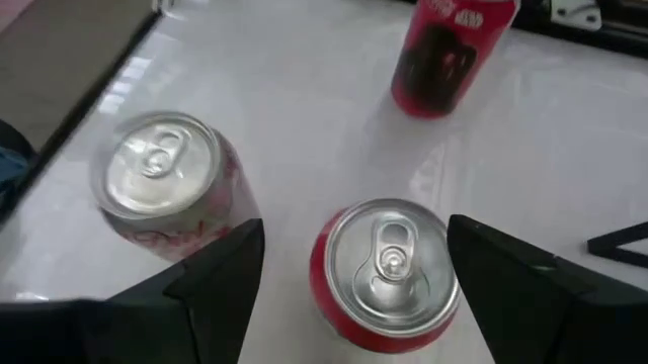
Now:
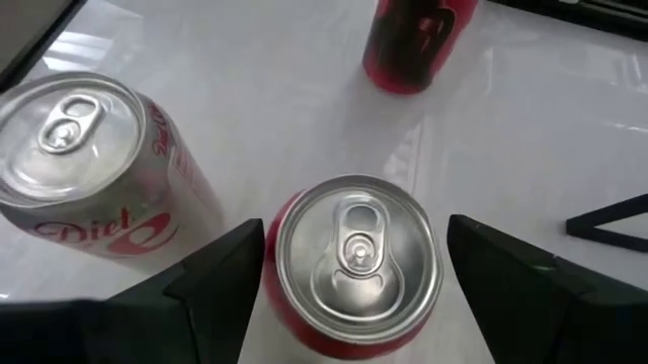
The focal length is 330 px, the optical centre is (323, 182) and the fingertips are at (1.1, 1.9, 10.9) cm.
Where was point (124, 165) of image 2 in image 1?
[202, 188]
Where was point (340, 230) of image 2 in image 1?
[377, 243]
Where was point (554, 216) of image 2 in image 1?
[576, 235]
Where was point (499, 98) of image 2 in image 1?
[521, 120]
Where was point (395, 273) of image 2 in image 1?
[423, 280]
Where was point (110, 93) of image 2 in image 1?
[192, 129]
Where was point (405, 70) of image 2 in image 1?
[430, 99]
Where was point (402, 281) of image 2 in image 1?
[429, 287]
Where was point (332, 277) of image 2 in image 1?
[370, 282]
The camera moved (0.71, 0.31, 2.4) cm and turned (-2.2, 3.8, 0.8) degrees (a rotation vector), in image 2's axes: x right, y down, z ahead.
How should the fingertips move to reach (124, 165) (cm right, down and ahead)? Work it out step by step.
Match in image 1: (202, 188)
Lens distortion: small
Corrected for the turn = (202, 188) rotated by (2.2, -3.8, -0.8) degrees = (177, 177)
Shift in x = 177 − 124 = 53 px
Pixels from centre = 177 − 323 = -146 px
Depth = (focal length × move right − pixels from centre × move ahead) ÷ shift = (330 × 0.71 − (-146) × 2.4) ÷ 53 = (234.3 − (-350.4)) ÷ 53 = 584.7 ÷ 53 = 11.0 cm
Right of the camera = (x − centre x) × depth ÷ focal length = (124 − 323) × 11.0 ÷ 330 = -6.6 cm
Down from the camera = (y − centre y) × depth ÷ focal length = (165 − 182) × 11.0 ÷ 330 = -0.6 cm
Offset = (right, down, depth) − fingertips = (-6.6, -0.6, 11.0) − (1.1, 1.9, 10.9) = (-7.7, -2.5, 0.1) cm
Between the fingers? no
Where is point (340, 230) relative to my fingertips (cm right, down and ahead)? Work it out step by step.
Match in image 1: (377, 243)
Lens distortion: small
Corrected for the turn = (377, 243) rotated by (2.2, -3.8, -0.8) degrees = (355, 229)
Shift in x = 355 − 340 = 15 px
Pixels from centre = 355 − 323 = 32 px
Depth = (focal length × move right − pixels from centre × move ahead) ÷ shift = (330 × 0.71 − 32 × 2.4) ÷ 15 = (234.3 − 76.8) ÷ 15 = 157.5 ÷ 15 = 10.5 cm
Right of the camera = (x − centre x) × depth ÷ focal length = (340 − 323) × 10.5 ÷ 330 = 0.5 cm
Down from the camera = (y − centre y) × depth ÷ focal length = (230 − 182) × 10.5 ÷ 330 = 1.5 cm
Offset = (right, down, depth) − fingertips = (0.5, 1.5, 10.5) − (1.1, 1.9, 10.9) = (-0.6, -0.4, -0.4) cm
Between the fingers? yes
